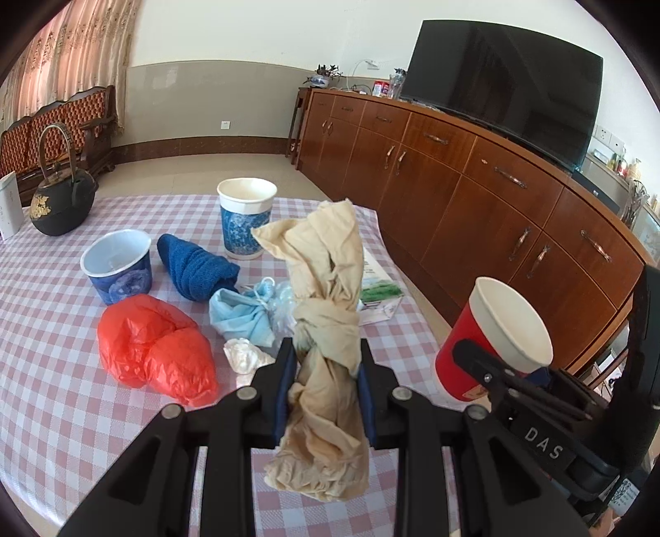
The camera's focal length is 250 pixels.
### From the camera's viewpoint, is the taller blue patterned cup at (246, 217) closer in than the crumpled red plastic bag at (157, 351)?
Nope

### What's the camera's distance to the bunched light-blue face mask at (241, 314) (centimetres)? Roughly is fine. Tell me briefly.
Estimated at 20 cm.

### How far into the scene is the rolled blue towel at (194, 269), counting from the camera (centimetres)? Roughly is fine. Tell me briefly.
Depth: 20 cm.

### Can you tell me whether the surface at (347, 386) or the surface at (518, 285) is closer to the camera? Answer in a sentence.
The surface at (347, 386) is closest.

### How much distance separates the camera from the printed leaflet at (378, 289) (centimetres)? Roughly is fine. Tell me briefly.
Around 24 cm.

